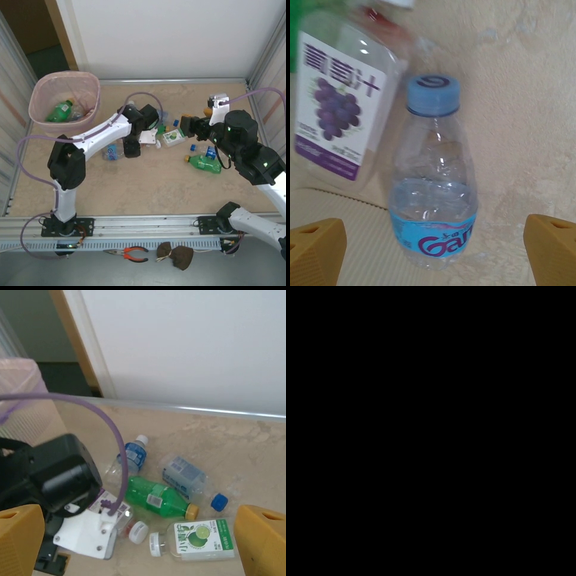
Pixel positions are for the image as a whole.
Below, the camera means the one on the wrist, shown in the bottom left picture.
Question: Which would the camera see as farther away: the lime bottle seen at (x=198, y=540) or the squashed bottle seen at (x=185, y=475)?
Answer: The squashed bottle.

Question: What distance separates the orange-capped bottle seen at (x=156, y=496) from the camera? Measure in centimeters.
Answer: About 45.9 centimeters.

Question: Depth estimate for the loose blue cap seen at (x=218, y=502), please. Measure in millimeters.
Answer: About 445 millimeters.

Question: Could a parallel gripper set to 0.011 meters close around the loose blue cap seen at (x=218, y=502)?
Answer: No.

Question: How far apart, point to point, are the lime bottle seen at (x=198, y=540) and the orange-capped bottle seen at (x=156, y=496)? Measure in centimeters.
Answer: About 10.7 centimeters.

